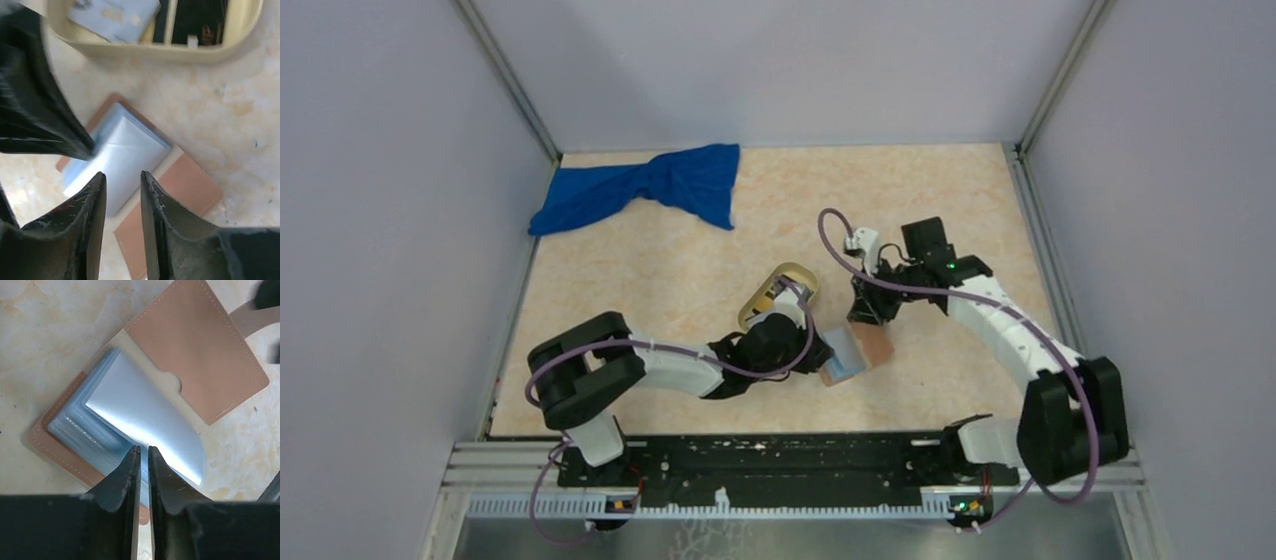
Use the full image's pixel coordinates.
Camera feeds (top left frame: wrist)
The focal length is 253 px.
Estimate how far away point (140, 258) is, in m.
0.229
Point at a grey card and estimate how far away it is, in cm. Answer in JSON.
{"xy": [116, 15], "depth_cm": 24.7}
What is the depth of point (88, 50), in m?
0.245
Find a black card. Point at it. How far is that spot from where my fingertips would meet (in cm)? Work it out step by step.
Where the fingertips would meet: at (123, 176), depth ≈ 14.9 cm
Black card: at (197, 17), depth ≈ 23.2 cm
Forward = object depth − fingertip depth = 23.2 − 14.9 = 8.3 cm
Right of the fingertips ≈ 6.7 cm
Down from the fingertips ≈ -13.5 cm
Total distance = √(forward² + right² + down²) = √(8.3² + 6.7² + (-13.5)²) = 17.2 cm
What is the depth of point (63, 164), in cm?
27.7
